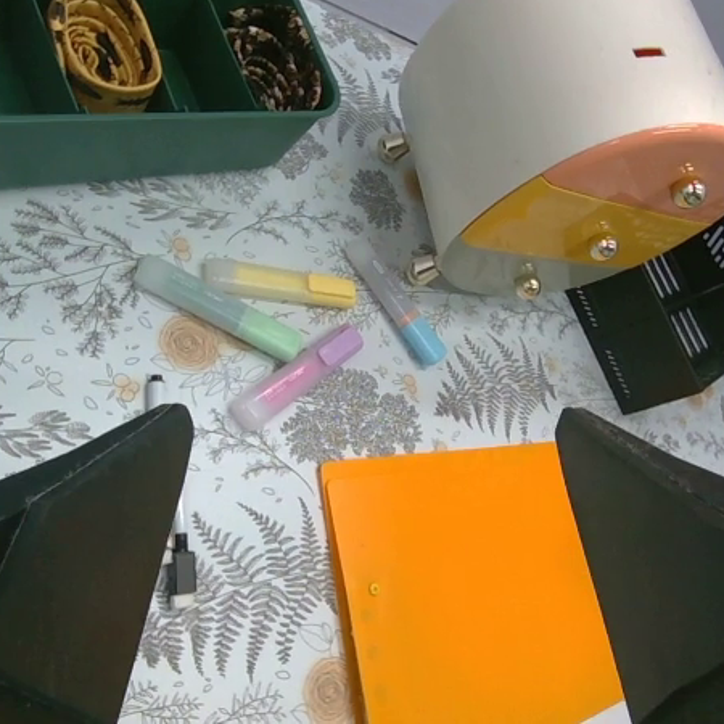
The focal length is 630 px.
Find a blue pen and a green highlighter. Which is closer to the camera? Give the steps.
Blue pen: at (385, 288), depth ≈ 51.1 cm
Green highlighter: at (156, 277), depth ≈ 40.4 cm
Comparison: 40.4 < 51.1
Closer to the camera: green highlighter
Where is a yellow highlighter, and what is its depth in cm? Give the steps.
Location: (235, 277)
Edge pixels: (205, 272), (356, 297)
Size in pixels = √((356 − 205)² + (297 − 272)²) = 153 px
Physical size ≈ 11.5 cm
Depth = focal length × physical size ÷ size in pixels = 630 × 11.5 ÷ 153 = 47.4 cm
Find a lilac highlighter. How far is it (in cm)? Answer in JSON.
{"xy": [274, 393], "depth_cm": 42.3}
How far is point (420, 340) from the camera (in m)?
0.510
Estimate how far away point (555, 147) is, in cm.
39.3
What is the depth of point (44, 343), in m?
0.363
